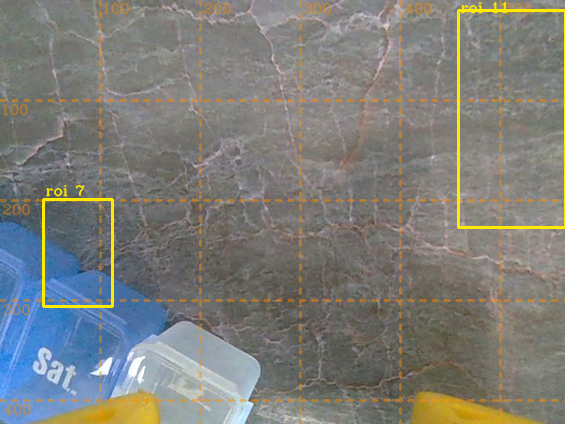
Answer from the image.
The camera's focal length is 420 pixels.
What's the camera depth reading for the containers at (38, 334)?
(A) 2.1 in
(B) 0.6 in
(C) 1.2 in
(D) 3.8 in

D

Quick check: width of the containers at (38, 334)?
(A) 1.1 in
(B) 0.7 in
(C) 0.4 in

A

